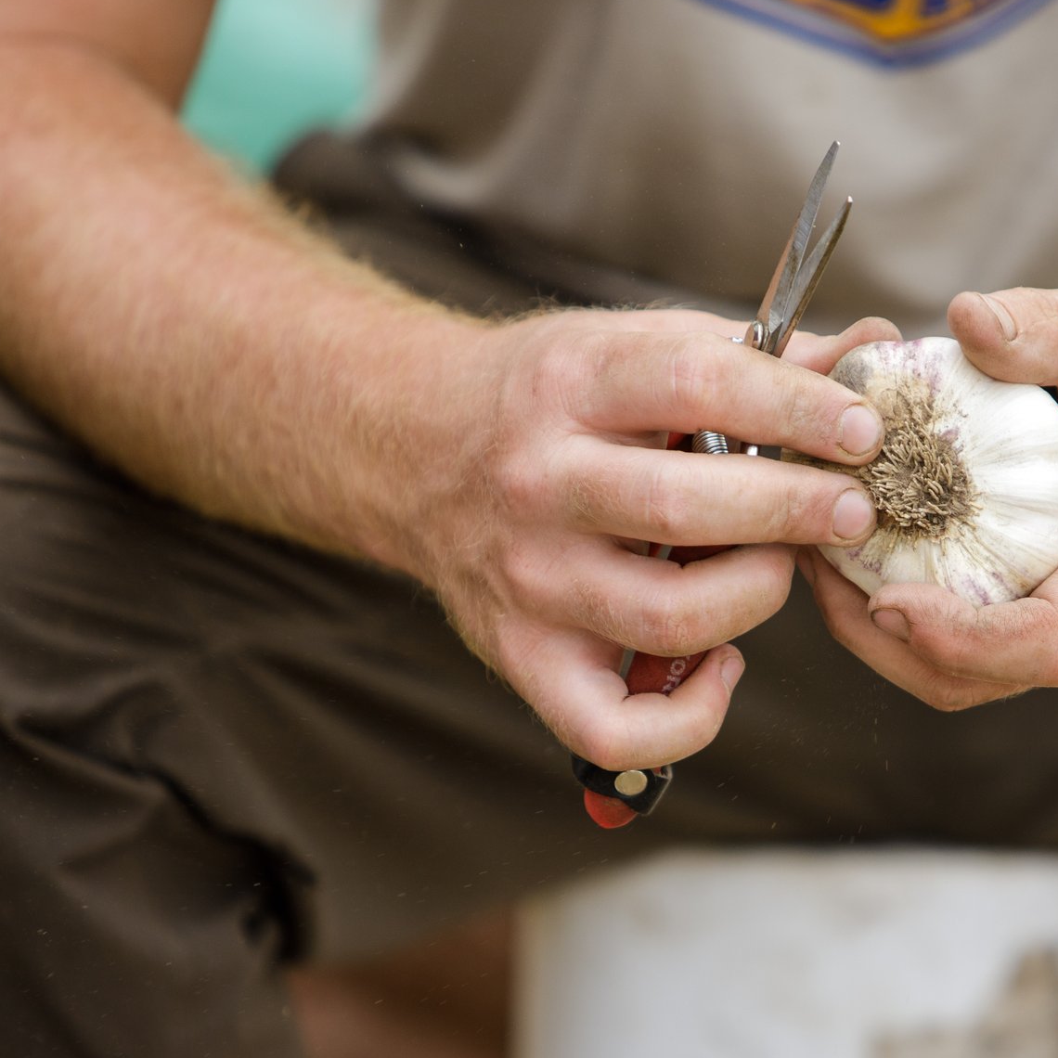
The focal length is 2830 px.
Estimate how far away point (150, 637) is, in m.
0.772
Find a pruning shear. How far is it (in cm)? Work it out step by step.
Location: (764, 338)
Endpoints: (601, 824), (838, 148)
Span in pixels = √((838 - 601)² + (824 - 148)²) = 716 px
Physical span ≈ 17.1 cm
Distance from the camera = focal length × physical span / span in pixels = 2830 × 17.1 / 716 = 67.6 cm
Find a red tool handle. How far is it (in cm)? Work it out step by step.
Location: (648, 683)
Endpoints: (601, 827), (703, 547)
Span in pixels = √((703 - 601)² + (827 - 547)²) = 298 px
Physical span ≈ 7.1 cm
Distance from the camera = focal length × physical span / span in pixels = 2830 × 7.1 / 298 = 67.4 cm
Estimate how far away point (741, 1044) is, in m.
0.902
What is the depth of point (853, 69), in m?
0.853
